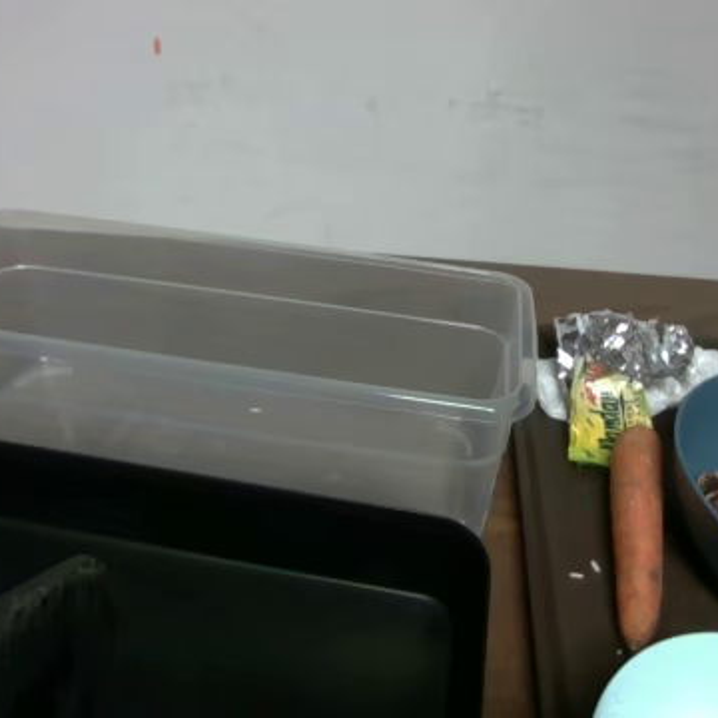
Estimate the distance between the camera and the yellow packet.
398 mm.
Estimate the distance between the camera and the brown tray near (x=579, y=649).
269 mm.
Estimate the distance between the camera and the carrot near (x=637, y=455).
340 mm.
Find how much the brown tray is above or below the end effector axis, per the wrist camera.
155 mm down.
